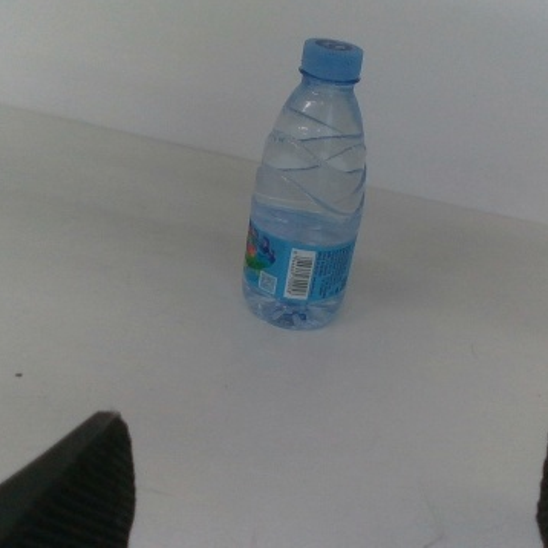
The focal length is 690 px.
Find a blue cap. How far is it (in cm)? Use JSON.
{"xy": [331, 57], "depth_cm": 35.1}
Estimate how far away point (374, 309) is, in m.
0.46
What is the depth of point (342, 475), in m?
0.32
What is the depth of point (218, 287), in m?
0.45
